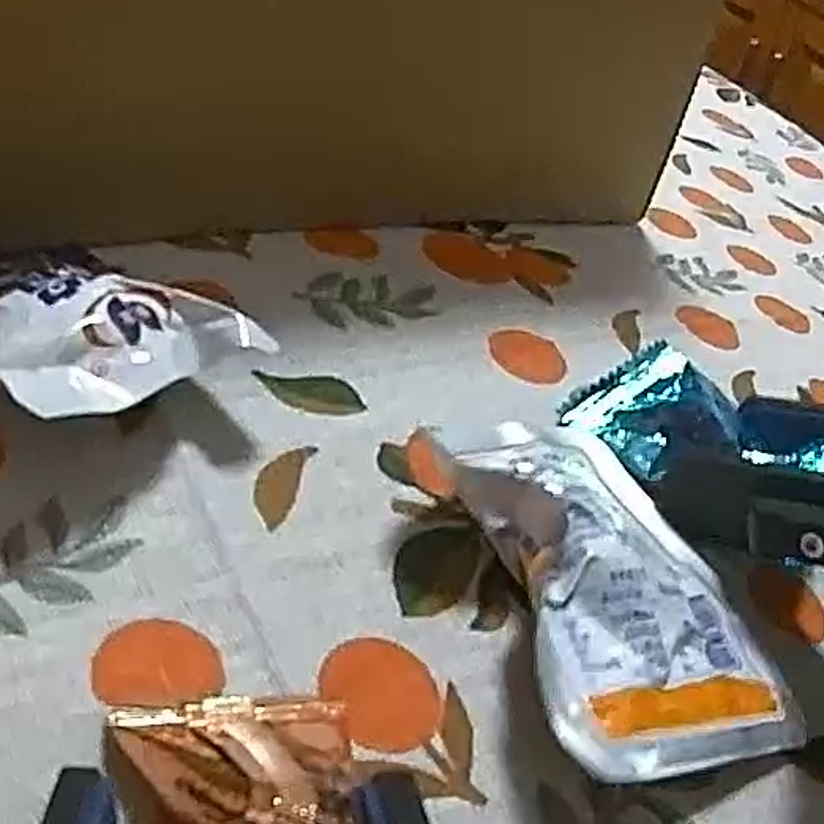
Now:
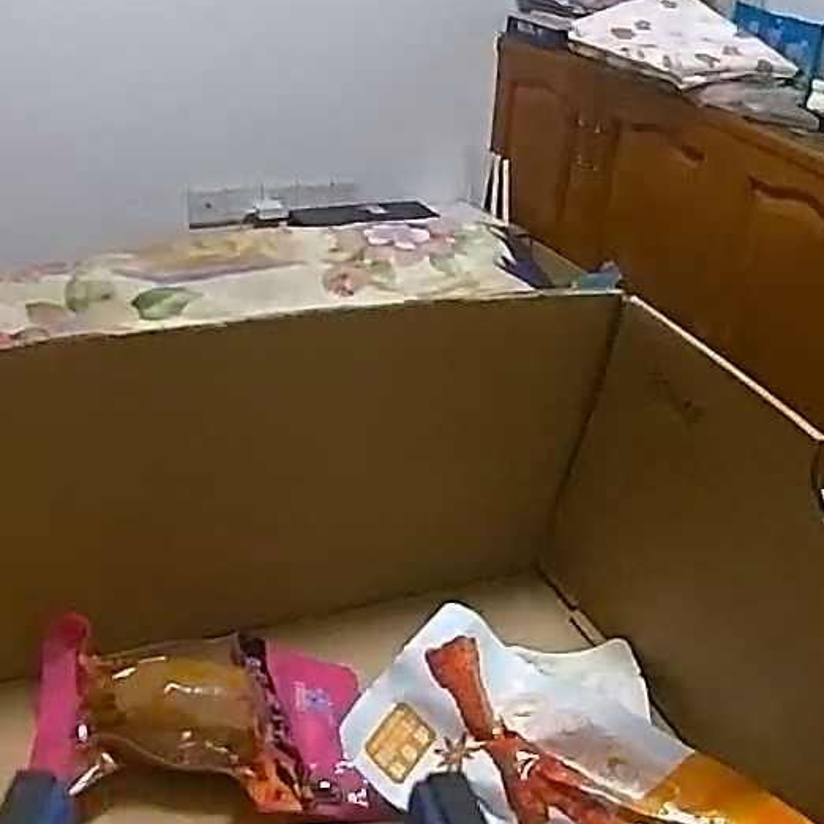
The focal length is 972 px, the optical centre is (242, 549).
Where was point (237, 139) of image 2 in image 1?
out of view
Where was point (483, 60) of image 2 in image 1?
out of view
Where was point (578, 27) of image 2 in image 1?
out of view
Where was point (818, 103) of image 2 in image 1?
out of view
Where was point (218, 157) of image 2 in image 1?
out of view
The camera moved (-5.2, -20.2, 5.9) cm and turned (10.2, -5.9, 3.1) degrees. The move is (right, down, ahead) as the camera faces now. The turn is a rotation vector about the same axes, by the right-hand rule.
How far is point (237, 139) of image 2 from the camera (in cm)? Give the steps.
Match in image 1: out of view, so can't triangulate
Depth by eye ≈ 202.8 cm
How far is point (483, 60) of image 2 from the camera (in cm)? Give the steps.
Match in image 1: out of view, so can't triangulate
Depth by eye ≈ 207.2 cm
